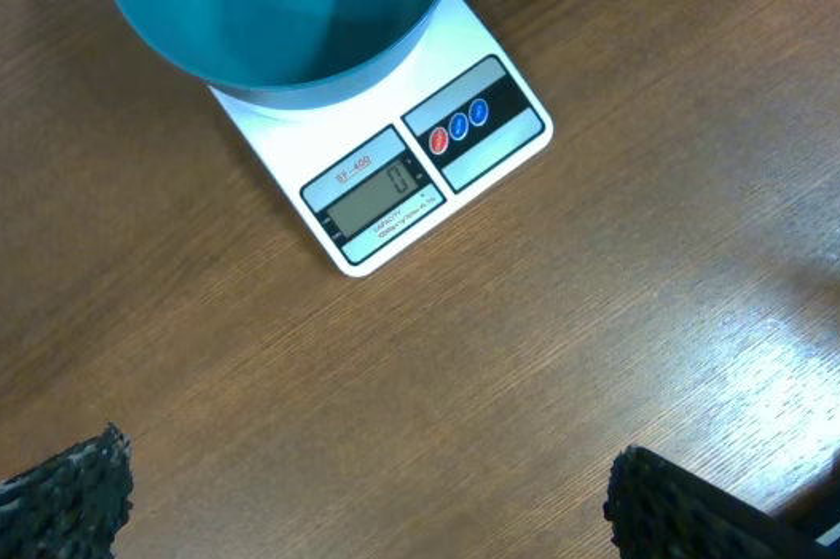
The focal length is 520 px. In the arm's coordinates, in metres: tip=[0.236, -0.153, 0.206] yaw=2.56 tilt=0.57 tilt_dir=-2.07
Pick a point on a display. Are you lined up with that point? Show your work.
Display: pixel (389, 183)
Spot straight below the gripper: (395, 386)
Offset right in the image: about -0.004 m
Offset up in the image: about 0.117 m
Image right, in the arm's axes = (cos(yaw), sin(yaw)) = (cos(2.56), sin(2.56)) = (-0.836, 0.549)
Image up, in the arm's axes = (-sin(yaw), cos(yaw)) = (-0.549, -0.836)
Move = offset right * image right + offset up * image up = -0.004 * (-0.836, 0.549) + 0.117 * (-0.549, -0.836) = (-0.061, -0.100) m
New position = tip + move = (0.236, -0.153) + (-0.061, -0.100) = (0.175, -0.253) m
Distance to move = sqrt((-0.061)^2 + (-0.100)^2) = 0.117 m
Lined up (within 0.02 m)? 0.117 >= 0.02, so no
